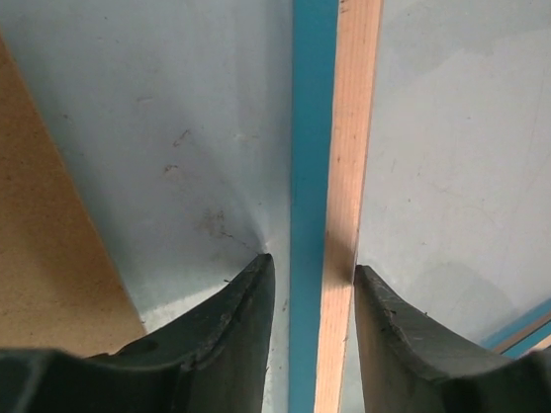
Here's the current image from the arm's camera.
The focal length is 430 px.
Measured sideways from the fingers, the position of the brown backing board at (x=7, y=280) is 7.3 centimetres to the left.
